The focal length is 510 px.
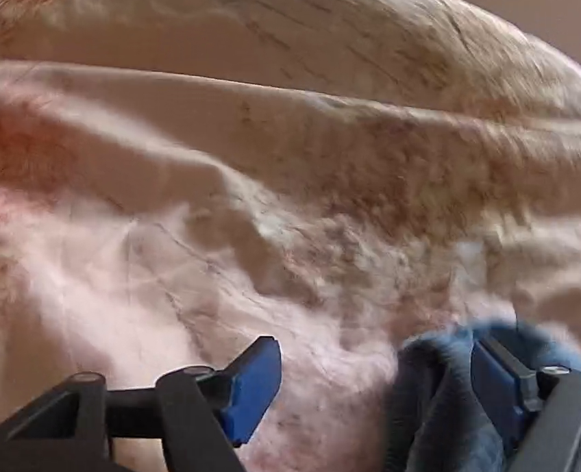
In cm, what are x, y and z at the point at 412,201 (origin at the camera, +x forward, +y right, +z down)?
(28.0, 6.8, -1.9)

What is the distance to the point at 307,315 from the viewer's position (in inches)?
9.15

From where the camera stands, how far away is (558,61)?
37.5cm

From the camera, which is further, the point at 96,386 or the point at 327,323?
the point at 327,323

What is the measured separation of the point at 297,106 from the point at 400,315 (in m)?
0.134

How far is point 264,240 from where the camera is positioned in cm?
24.6

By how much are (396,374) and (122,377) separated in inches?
4.57

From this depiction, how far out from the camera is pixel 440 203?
11.03 inches

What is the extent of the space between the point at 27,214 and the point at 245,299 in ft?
0.393

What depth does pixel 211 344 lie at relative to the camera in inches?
8.23

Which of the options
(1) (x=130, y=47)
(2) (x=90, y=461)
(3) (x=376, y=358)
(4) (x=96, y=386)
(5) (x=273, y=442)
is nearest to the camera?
(2) (x=90, y=461)

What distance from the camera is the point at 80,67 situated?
0.289 meters

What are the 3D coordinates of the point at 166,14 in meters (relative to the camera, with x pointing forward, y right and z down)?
(0.315, -0.088, -0.146)

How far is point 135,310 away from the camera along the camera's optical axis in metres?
0.213

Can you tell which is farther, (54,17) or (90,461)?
(54,17)

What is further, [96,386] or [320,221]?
[320,221]

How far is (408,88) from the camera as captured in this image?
327 millimetres

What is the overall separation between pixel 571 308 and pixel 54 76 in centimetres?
33.4

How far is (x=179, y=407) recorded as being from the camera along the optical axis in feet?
0.281

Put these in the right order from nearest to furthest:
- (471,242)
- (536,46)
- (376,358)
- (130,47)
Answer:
(376,358) → (471,242) → (130,47) → (536,46)

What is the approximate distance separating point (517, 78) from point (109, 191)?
0.296 metres

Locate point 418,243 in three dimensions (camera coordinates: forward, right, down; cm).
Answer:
(26.8, 6.8, 0.4)

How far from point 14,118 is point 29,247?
0.310 ft
